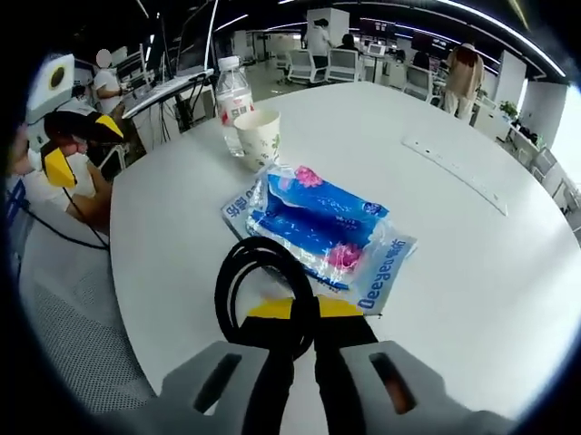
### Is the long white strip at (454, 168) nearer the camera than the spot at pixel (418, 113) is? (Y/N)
Y.

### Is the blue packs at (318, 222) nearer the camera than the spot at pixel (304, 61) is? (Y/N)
Y.

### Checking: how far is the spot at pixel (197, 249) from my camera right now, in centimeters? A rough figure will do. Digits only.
20

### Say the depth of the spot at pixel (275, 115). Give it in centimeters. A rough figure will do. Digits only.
26

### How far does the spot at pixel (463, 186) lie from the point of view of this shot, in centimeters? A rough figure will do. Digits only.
27

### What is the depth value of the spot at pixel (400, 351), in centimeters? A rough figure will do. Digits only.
5

